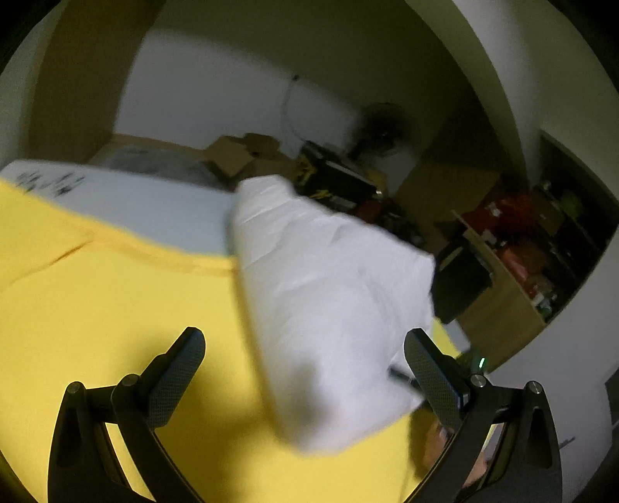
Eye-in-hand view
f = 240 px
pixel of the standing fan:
382,132
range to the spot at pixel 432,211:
205 cm
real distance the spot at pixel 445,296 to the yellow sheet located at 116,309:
78 cm
